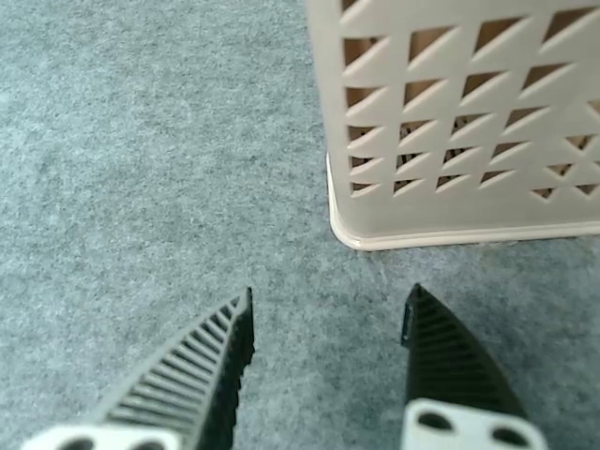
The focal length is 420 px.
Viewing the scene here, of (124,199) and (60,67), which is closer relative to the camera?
(124,199)

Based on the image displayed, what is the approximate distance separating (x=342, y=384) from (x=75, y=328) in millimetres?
125

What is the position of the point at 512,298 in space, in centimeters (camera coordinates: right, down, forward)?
(8.7, 3.0, 17.2)

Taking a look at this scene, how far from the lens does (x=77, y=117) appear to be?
262mm

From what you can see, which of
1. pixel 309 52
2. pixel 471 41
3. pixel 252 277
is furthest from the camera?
pixel 309 52

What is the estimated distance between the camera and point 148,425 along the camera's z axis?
78mm

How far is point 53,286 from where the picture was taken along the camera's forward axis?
20.9 centimetres

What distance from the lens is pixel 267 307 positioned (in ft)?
0.61

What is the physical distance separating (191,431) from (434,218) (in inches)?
4.97

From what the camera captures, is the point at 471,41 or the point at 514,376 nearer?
the point at 471,41

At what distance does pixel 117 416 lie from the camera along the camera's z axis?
81 millimetres

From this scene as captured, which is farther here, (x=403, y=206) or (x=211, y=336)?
(x=403, y=206)

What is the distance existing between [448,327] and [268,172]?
0.447ft

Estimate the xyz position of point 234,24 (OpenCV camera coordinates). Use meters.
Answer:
(-0.042, -0.133, 0.283)

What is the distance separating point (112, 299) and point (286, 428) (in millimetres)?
101

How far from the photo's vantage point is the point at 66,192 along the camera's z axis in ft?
0.77

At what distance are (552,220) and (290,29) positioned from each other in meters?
0.19

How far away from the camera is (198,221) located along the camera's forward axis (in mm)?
213

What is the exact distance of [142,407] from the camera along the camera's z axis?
83 millimetres

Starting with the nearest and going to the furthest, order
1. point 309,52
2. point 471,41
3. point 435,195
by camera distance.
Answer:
point 471,41
point 435,195
point 309,52

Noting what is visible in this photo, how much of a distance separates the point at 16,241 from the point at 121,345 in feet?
0.30

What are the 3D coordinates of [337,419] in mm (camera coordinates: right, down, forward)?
(15, 74, 161)

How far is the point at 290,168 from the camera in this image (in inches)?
8.65
